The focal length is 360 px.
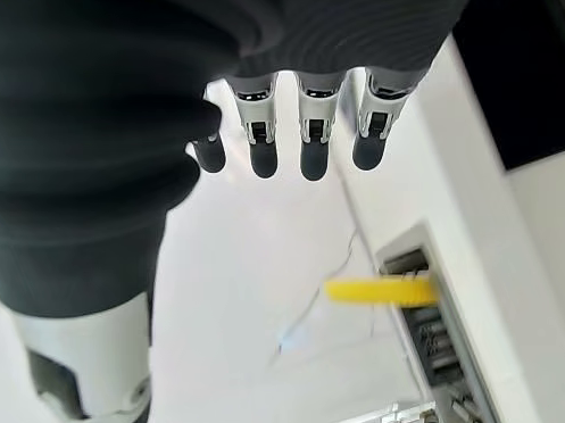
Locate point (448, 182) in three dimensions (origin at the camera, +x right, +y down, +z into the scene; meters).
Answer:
(0.138, -0.024, 0.299)

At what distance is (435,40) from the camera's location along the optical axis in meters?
0.089

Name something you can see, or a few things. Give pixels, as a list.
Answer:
- yellow plate (381, 290)

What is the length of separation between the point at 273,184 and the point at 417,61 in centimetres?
76.4

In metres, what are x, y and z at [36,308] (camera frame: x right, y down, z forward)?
(-0.041, 0.016, 0.060)

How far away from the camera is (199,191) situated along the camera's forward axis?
0.888 m

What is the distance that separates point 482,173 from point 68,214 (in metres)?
0.324

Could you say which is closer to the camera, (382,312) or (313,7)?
(313,7)

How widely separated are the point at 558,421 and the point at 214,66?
369mm

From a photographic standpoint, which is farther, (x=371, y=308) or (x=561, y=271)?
(x=371, y=308)

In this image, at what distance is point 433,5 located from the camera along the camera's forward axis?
0.243ft

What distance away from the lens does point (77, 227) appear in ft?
0.181

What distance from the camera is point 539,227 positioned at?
32.1cm

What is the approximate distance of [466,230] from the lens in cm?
29.5

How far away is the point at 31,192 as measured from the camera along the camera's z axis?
0.169 ft

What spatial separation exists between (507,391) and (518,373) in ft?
0.082

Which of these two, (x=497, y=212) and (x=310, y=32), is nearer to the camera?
(x=310, y=32)

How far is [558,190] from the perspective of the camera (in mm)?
323
